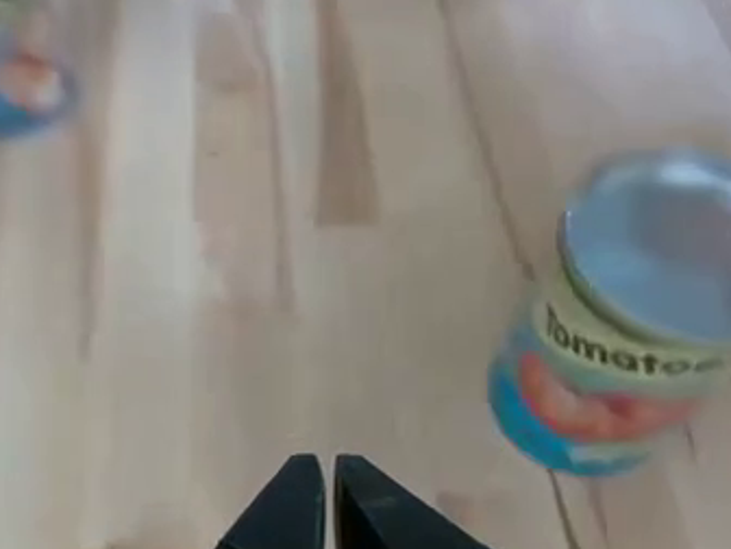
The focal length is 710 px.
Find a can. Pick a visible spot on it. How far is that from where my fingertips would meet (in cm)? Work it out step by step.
Where the fingertips would meet: at (341, 499), depth ≈ 10.9 cm
Can: at (682, 277), depth ≈ 18.9 cm
Forward = object depth − fingertip depth = 18.9 − 10.9 = 8.0 cm
Right of the fingertips ≈ 9.9 cm
Down from the fingertips ≈ -4.5 cm
Straight-line distance = √(forward² + right² + down²) = √(8.0² + 9.9² + (-4.5)²) = 13.5 cm
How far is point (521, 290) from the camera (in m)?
0.303
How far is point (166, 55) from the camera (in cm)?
39.1
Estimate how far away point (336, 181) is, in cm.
33.9
